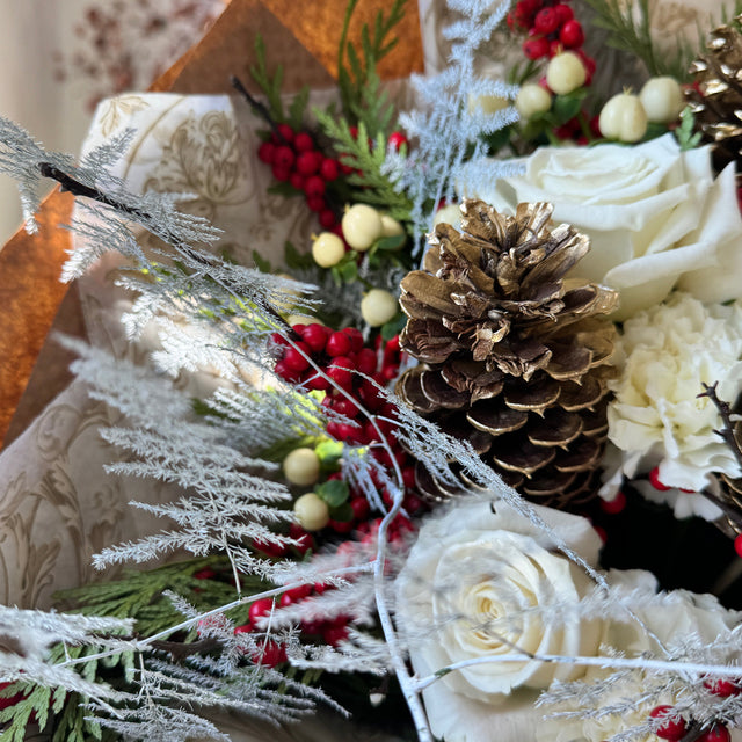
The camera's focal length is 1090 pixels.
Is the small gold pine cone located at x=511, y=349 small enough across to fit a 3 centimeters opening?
nope
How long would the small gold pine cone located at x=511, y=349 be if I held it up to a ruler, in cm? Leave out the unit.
8
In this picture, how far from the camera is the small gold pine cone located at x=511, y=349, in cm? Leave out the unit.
28
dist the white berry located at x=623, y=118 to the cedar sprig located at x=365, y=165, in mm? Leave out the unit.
79
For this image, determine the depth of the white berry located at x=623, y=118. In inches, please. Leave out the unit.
13
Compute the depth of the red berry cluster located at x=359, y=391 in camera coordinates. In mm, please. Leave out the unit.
288
